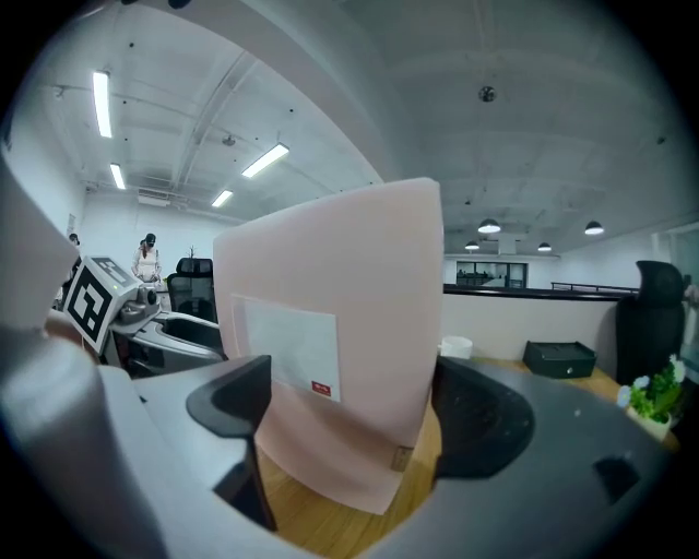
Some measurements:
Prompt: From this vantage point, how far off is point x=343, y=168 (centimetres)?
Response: 347.5 centimetres

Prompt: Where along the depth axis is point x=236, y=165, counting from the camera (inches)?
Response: 120.1 inches

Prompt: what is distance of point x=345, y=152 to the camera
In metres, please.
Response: 2.965 metres

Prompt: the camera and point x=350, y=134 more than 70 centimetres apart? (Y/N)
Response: Y

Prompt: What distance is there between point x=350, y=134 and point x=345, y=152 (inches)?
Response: 94.4 inches

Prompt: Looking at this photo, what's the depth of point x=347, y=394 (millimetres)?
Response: 72 millimetres

